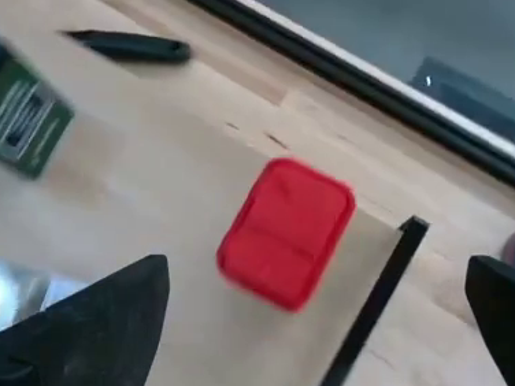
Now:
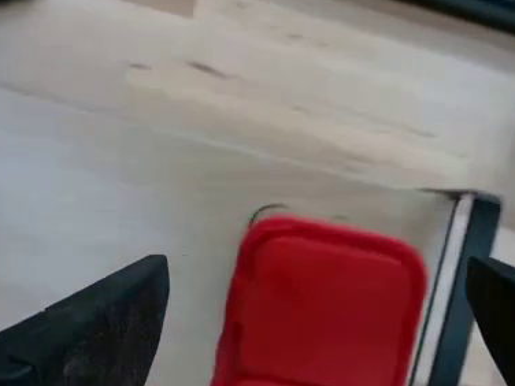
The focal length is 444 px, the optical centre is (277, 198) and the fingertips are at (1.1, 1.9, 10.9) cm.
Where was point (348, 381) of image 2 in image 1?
[301, 242]
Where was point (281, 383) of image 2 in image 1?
[265, 233]
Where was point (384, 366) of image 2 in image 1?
[321, 239]
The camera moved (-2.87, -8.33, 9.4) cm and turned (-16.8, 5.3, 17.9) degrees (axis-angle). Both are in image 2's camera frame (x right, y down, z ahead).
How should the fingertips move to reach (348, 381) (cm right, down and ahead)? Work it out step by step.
In image 1: (301, 242)
Lens distortion: small
With the camera's turn undone = (301, 242) rotated by (16.8, -5.3, -17.9) degrees = (252, 109)
Shift in y = 109 - 381 = -272 px
Pixels from centre = 109 - 198 = -89 px
Depth = (focal length · move down - pixels from centre · move ahead) / shift = (444 · (-8.33) - (-89) · 9.4) / (-272) = (-3698.52 - (-836.6)) / (-272) = -2861.92 / (-272) = 10.5 cm
Right of the camera = (x - centre x) · depth / focal length = (348 - 277) · 10.5 / 444 = 1.7 cm
Down from the camera = (y - centre y) · depth / focal length = (381 - 198) · 10.5 / 444 = 4.3 cm
Offset = (right, down, depth) - fingertips = (1.7, 4.3, 10.5) - (1.1, 1.9, 10.9) = (0.6, 2.4, -0.4) cm
If I closed now, would that point be between the fingertips? no
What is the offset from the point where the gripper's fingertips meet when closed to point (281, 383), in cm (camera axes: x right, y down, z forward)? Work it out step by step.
In image 1: (265, 233)
Lens distortion: small
With the camera's turn undone = (265, 233) rotated by (16.8, -5.3, -17.9) degrees = (214, 112)
Shift in y = 112 - 383 = -271 px
Pixels from centre = 112 - 198 = -86 px
Depth = (focal length · move down - pixels from centre · move ahead) / shift = (444 · (-8.33) - (-86) · 9.4) / (-271) = (-3698.52 - (-808.4)) / (-271) = -2890.12 / (-271) = 10.7 cm
Right of the camera = (x - centre x) · depth / focal length = (281 - 277) · 10.7 / 444 = 0.1 cm
Down from the camera = (y - centre y) · depth / focal length = (383 - 198) · 10.7 / 444 = 4.5 cm
Offset = (right, down, depth) - fingertips = (0.1, 4.5, 10.7) - (1.1, 1.9, 10.9) = (-1.0, 2.6, -0.2) cm
If I closed now, would that point be between the fingertips? no
